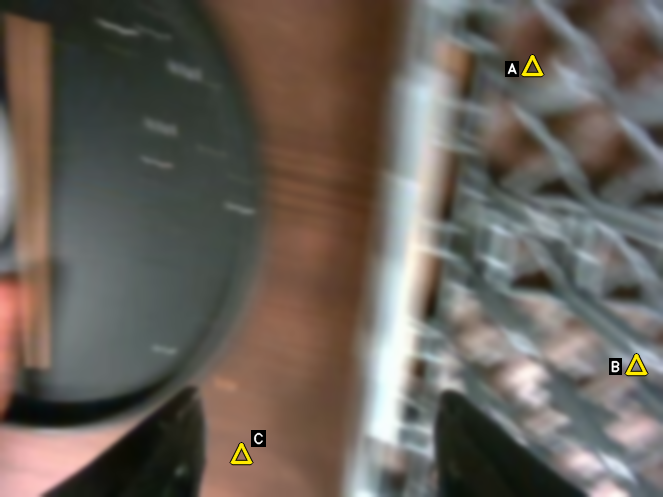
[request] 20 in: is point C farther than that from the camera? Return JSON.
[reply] {"value": false}
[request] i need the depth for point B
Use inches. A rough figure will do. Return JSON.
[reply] {"value_in": 11}
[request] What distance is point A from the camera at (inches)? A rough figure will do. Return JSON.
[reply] {"value_in": 10}
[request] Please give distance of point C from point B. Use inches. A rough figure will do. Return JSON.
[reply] {"value_in": 11}
